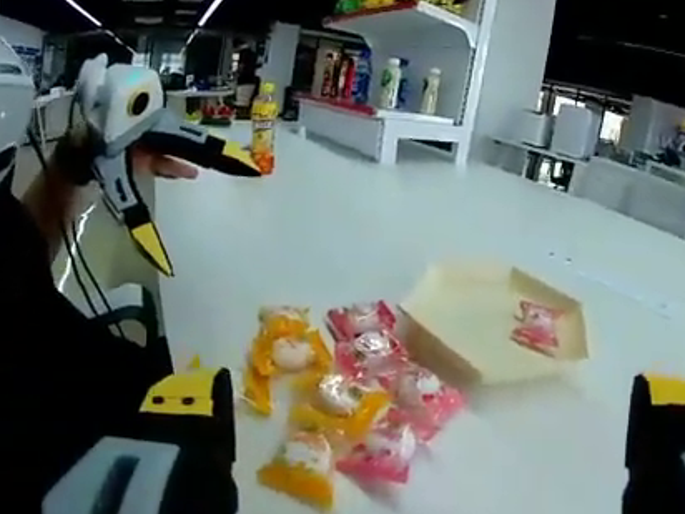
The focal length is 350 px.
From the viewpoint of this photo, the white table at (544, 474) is 19.3 centimetres away.
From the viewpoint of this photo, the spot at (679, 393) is 6.1 centimetres away.
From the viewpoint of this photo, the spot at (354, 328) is 33.0 centimetres away.
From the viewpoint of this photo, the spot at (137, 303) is 45.8 centimetres away.
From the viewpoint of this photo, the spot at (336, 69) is 138.0 centimetres away.
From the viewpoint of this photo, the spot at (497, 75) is 250.0 centimetres away.
